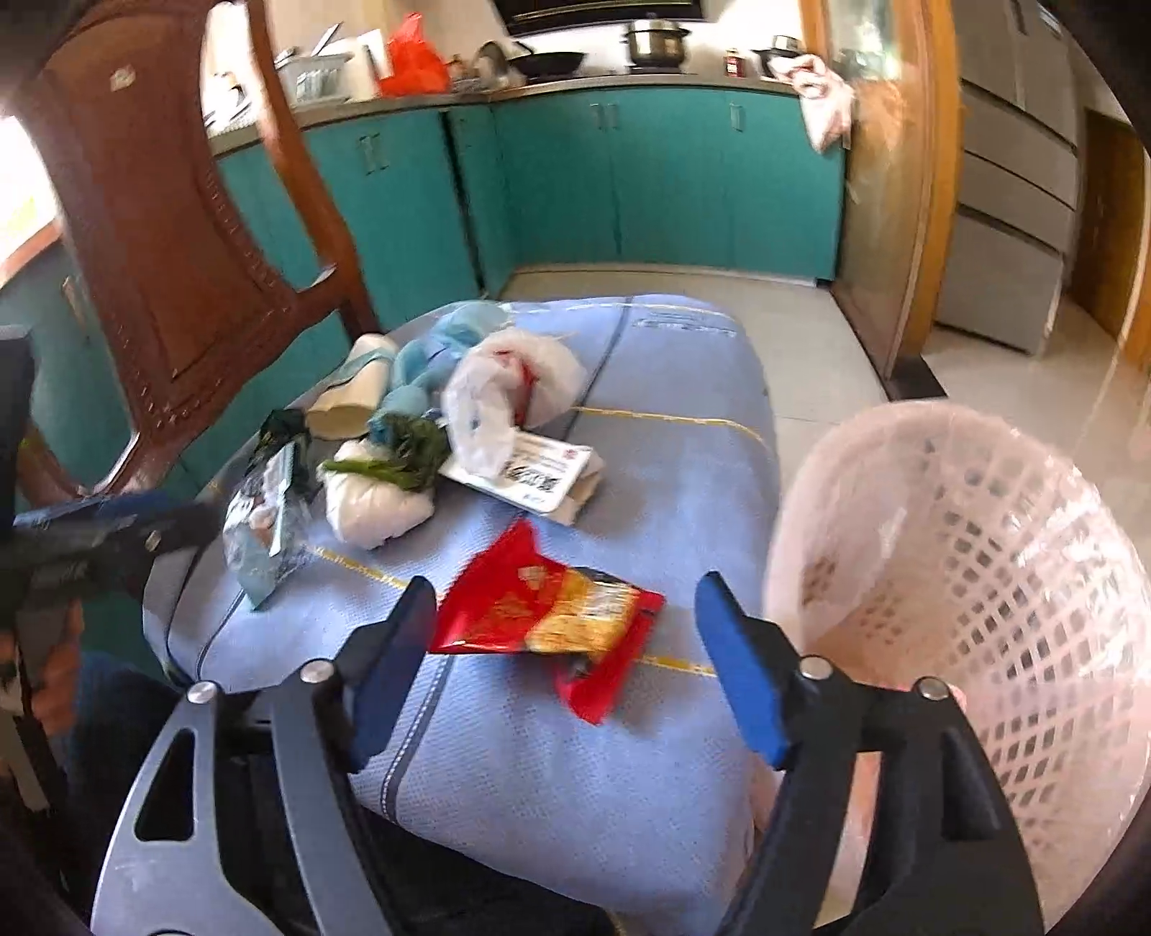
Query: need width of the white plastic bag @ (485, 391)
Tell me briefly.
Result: The estimated width of the white plastic bag @ (485, 391) is 5.6 centimeters.
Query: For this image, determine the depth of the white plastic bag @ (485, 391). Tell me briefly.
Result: The camera sees the white plastic bag @ (485, 391) at a depth of 22.9 centimeters.
